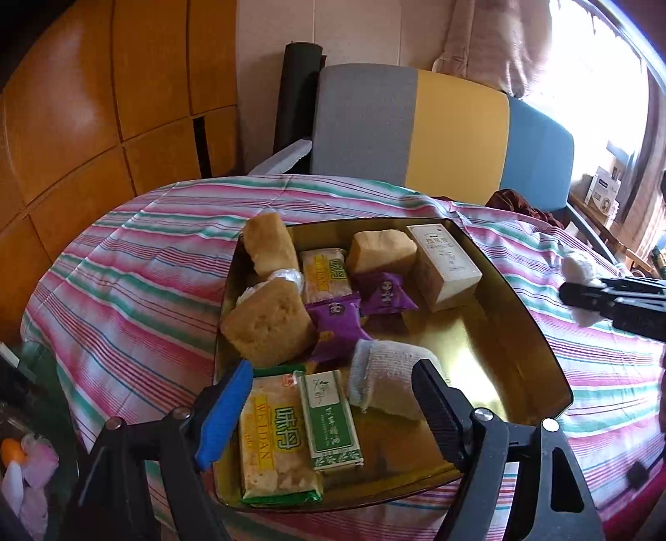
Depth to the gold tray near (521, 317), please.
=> 8.1 inches
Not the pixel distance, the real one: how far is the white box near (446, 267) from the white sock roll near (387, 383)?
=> 5.6 inches
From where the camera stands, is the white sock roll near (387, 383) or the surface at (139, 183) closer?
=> the white sock roll near (387, 383)
